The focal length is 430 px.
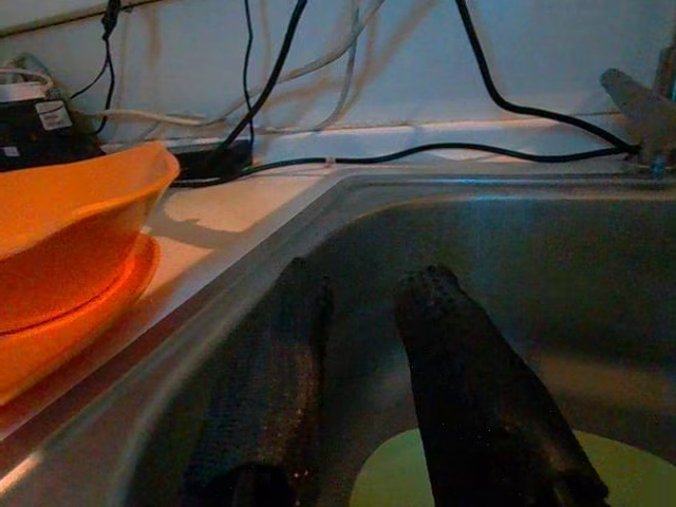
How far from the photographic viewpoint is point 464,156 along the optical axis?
0.407 metres

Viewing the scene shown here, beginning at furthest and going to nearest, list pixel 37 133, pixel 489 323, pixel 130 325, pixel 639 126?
pixel 37 133, pixel 639 126, pixel 130 325, pixel 489 323

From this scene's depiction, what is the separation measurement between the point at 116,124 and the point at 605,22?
22.54 inches

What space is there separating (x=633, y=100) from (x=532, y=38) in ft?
0.357

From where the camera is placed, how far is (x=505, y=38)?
1.191ft

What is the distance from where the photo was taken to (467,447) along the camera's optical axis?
0.061 m

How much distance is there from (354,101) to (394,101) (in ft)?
0.143

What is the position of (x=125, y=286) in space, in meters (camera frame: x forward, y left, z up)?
(0.219, 0.112, -0.023)

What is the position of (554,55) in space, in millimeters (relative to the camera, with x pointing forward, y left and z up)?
(357, -186, 161)

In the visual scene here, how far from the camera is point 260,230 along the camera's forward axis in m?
0.321

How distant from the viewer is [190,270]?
26.6cm

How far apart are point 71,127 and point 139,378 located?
21.28 inches

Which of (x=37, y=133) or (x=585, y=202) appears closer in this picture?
(x=585, y=202)

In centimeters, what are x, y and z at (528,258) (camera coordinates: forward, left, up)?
(32.8, -15.0, -1.2)

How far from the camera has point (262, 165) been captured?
0.474m

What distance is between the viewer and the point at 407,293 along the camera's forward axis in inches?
3.60

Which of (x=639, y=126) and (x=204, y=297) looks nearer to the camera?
(x=204, y=297)

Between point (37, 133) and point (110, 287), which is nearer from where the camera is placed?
point (110, 287)

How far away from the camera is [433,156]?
0.421 m

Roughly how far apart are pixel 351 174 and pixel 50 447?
0.331 m

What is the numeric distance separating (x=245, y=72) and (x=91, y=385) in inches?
15.25

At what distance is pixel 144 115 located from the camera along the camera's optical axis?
539mm

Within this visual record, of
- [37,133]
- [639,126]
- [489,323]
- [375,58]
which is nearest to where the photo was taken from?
[489,323]
